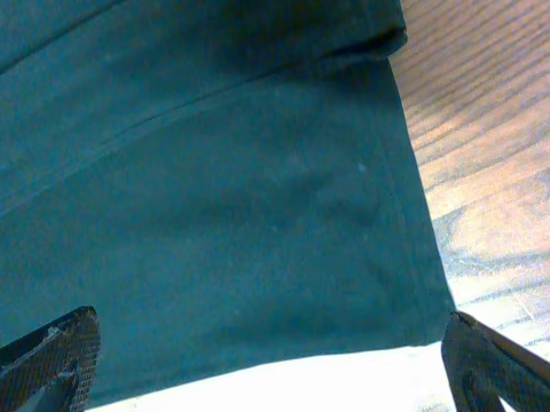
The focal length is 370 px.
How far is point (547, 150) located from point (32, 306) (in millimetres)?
323

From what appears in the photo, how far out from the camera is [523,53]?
18.7 cm

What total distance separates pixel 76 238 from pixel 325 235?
15.6cm

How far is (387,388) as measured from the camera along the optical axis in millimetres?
229

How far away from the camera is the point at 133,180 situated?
8.72 inches

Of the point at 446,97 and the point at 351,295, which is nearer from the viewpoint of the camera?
the point at 446,97

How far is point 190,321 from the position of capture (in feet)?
0.769

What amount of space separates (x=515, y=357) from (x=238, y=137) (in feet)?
0.553

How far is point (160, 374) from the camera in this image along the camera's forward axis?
24.4 centimetres

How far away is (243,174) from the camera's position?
0.214 metres

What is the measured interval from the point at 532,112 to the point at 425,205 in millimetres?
71

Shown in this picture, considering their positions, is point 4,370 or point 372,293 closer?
point 4,370

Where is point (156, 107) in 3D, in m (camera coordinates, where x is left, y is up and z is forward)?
(0.068, 0.057, 0.212)

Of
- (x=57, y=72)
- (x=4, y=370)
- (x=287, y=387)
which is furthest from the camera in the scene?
(x=287, y=387)

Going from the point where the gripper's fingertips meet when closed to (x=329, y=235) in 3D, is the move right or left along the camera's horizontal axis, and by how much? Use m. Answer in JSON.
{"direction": "right", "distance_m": 0.032}

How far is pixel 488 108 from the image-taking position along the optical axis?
7.63 inches

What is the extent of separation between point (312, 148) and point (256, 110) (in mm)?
38

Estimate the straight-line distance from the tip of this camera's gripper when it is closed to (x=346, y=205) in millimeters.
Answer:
128

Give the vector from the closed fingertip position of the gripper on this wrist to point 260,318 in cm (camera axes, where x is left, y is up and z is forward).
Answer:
(0.8, -3.5, 13.5)

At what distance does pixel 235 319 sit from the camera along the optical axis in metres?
0.231

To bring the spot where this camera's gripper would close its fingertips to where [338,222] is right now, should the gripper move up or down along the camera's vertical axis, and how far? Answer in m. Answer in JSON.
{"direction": "up", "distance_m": 0.025}

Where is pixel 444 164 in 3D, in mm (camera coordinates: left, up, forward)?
(-92, 23, 201)

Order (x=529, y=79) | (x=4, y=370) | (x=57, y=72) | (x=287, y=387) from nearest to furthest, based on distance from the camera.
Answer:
(x=4, y=370) < (x=529, y=79) < (x=57, y=72) < (x=287, y=387)

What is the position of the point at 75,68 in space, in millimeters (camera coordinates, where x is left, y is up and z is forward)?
(116, 80, 213)

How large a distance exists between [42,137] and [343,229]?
0.188 metres

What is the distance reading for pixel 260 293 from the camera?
227 millimetres
